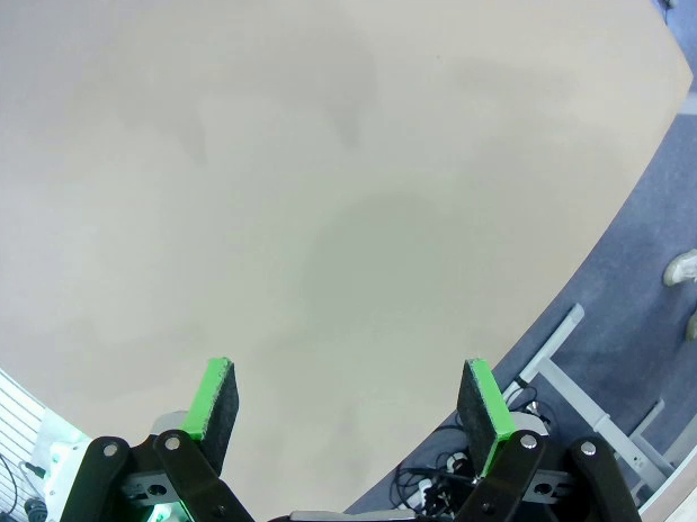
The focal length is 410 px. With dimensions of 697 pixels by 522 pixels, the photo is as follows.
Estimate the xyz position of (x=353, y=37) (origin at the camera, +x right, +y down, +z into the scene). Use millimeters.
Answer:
(2, -140, 230)

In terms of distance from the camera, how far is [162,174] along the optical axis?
23.7 centimetres

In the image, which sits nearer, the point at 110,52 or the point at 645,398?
the point at 110,52

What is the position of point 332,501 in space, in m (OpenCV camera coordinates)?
(-0.015, 0.221, 0.331)

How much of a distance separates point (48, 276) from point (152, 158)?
12.1cm

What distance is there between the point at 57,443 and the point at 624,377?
1970mm

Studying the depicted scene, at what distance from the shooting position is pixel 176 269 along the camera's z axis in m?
0.255

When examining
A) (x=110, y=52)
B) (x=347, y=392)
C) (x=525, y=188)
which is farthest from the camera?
(x=347, y=392)

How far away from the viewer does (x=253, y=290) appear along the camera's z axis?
267 millimetres

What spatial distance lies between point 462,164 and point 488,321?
0.121m

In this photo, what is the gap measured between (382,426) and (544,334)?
1.240 m

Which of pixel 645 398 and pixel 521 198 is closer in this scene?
pixel 521 198

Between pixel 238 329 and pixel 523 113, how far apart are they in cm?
25.1

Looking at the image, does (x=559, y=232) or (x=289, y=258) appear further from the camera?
(x=559, y=232)

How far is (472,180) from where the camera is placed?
0.266 m

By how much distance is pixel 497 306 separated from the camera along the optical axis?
0.296 meters

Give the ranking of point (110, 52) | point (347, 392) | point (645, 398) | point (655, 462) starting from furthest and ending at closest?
point (645, 398), point (655, 462), point (347, 392), point (110, 52)

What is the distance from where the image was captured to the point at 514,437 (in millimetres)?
86

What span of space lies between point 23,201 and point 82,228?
0.187 ft

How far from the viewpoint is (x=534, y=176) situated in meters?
0.271

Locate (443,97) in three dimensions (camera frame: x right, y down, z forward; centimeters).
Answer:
(6.2, -10.8, 24.8)

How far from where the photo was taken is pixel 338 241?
26.6 cm

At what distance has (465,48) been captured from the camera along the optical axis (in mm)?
240
